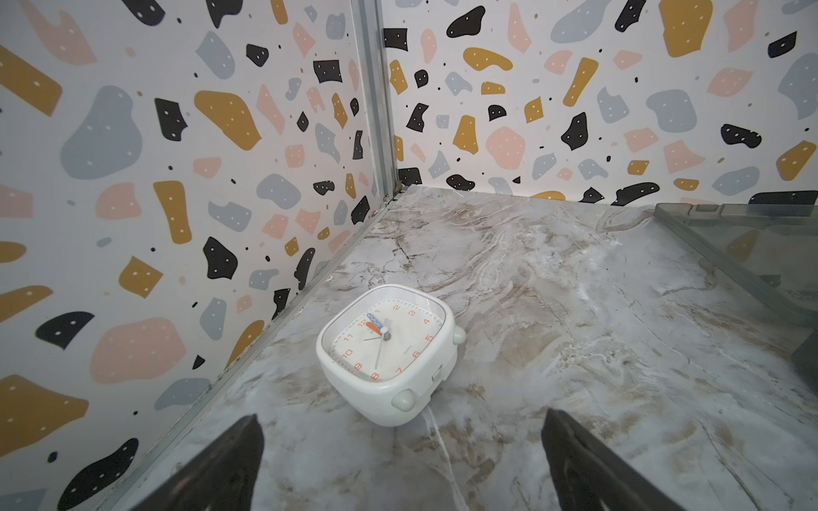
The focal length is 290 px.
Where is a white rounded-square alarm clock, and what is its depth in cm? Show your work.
Pixel: (387, 345)
Endpoints: (344, 397), (440, 300)
Apparent size = √((440 − 344)² + (397 − 300)²) = 136 px
Actual size ≈ 9.4 cm
Depth = focal length × actual size / apparent size = 290 × 9.4 / 136 = 20.0 cm
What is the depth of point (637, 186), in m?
0.40
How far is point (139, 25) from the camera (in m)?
0.21
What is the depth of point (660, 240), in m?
0.33
